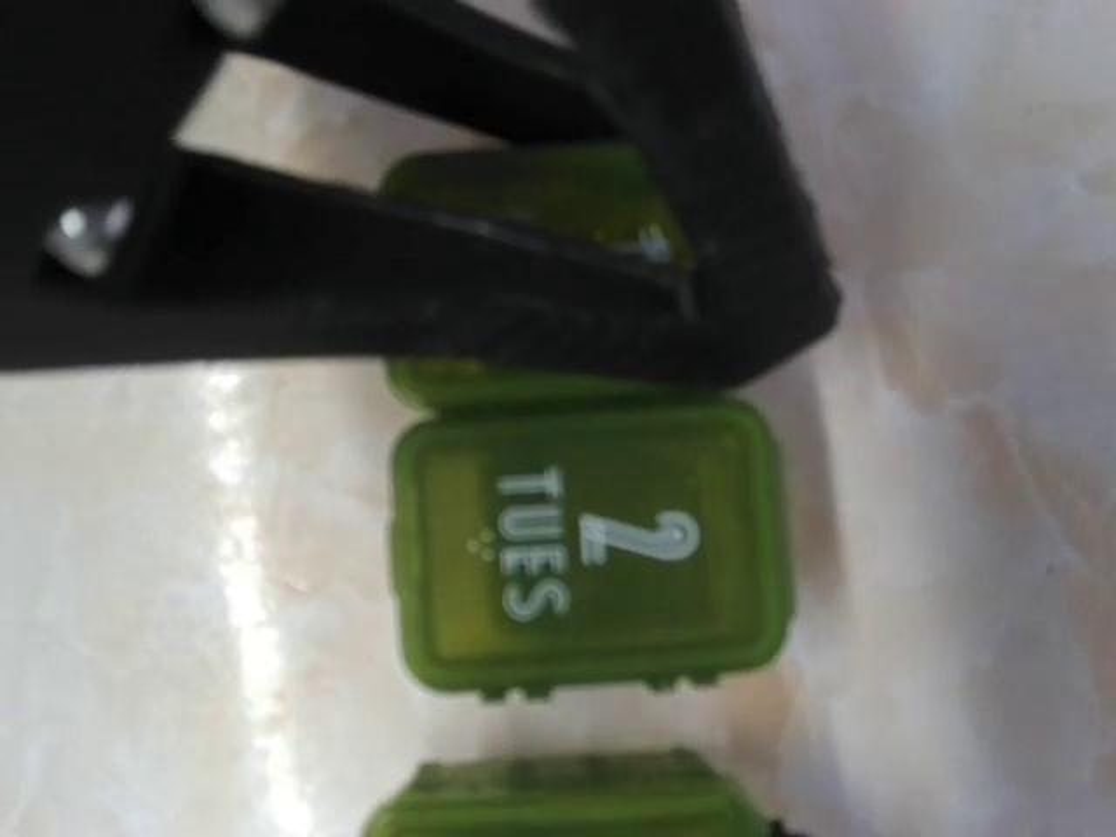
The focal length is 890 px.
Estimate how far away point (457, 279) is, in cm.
7.2
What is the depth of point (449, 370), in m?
0.09
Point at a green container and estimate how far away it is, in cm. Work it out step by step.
Pixel: (602, 544)
Edge pixels: (395, 564), (783, 536)
Apparent size = sqrt((783 - 395)^2 + (564 - 536)^2) = 389 px
Actual size ≈ 4.0 cm
Distance = focal length * actual size / apparent size = 890 * 4.0 / 389 = 9.2 cm
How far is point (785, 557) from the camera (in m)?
0.09
